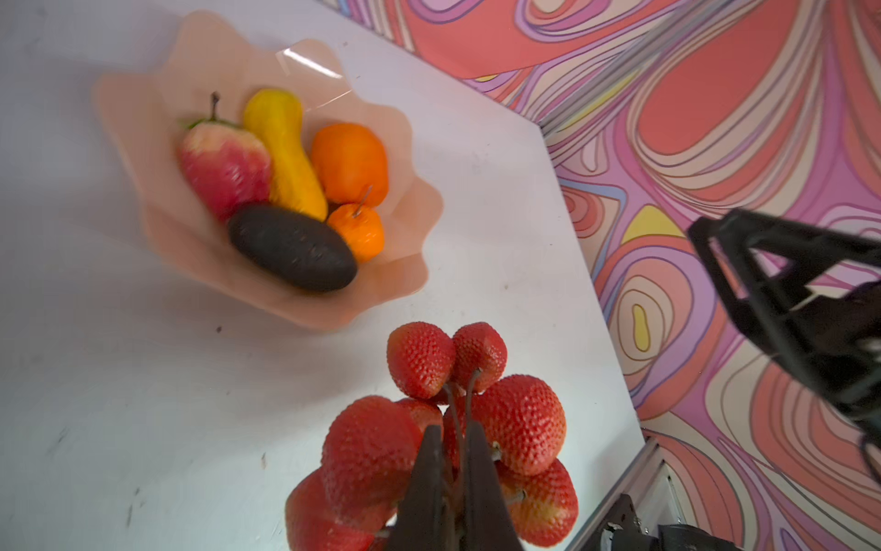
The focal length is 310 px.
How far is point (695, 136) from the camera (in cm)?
60.1
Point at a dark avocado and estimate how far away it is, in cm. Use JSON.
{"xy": [286, 242], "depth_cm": 22.0}
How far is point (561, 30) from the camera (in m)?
0.589
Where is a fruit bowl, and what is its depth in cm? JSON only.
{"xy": [145, 106], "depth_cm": 19.8}
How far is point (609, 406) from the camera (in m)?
0.570
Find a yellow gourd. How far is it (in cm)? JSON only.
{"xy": [273, 109], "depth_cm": 25.6}
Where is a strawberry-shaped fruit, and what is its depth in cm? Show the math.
Location: (224, 157)
Endpoints: (194, 190), (253, 134)
Size in the image = sqrt((253 - 194)^2 + (190 - 134)^2) = 81 px
Actual size ≈ 5.5 cm
Distance = focal length * actual size / size in the image = 310 * 5.5 / 81 = 21.0 cm
